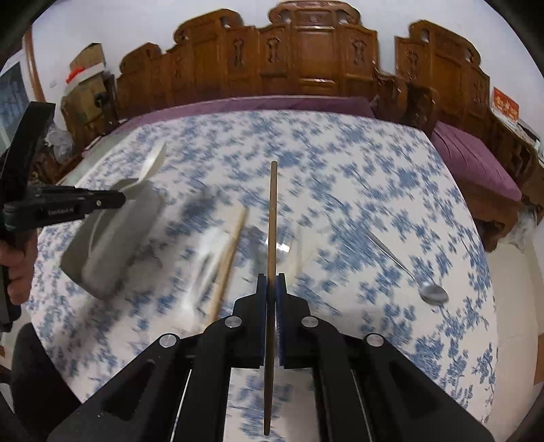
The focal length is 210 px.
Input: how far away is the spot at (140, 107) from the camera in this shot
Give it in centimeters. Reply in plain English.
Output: Approximately 130.5 centimetres.
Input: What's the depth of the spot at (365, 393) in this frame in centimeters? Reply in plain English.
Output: The camera is 5.1 centimetres from the spot at (365, 393).
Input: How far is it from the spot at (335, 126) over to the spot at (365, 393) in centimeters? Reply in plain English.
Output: ~53.8 centimetres
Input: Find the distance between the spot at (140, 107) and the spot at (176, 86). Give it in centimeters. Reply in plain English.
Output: Just about 45.1 centimetres.
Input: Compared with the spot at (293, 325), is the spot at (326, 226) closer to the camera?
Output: No.
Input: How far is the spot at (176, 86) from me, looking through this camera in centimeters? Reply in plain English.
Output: The camera is 114.5 centimetres from the spot at (176, 86).
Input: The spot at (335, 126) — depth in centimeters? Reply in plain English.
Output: Depth: 46.6 centimetres.
